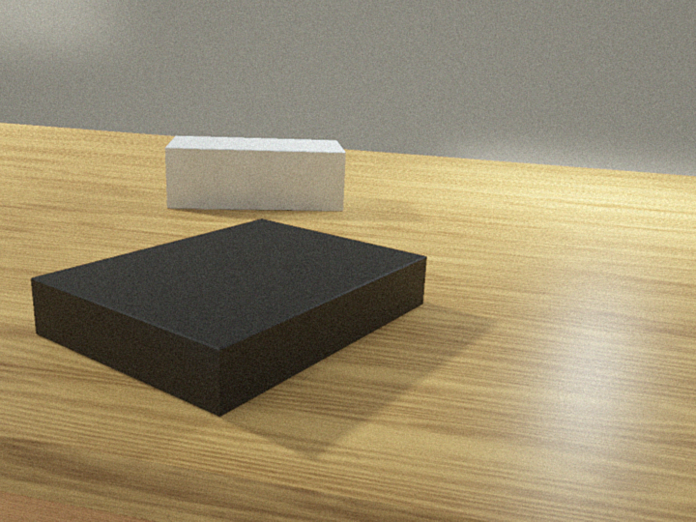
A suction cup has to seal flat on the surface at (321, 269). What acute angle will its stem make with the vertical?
0 degrees
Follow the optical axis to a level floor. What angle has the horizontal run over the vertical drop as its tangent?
73 degrees
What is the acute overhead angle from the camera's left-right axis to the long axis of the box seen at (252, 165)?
7 degrees
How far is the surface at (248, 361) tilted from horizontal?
90 degrees
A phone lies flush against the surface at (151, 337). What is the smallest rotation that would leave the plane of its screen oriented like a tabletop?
90 degrees
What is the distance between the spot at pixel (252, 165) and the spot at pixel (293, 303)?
37.4 centimeters
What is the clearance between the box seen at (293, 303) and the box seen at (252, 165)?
18.1 centimeters
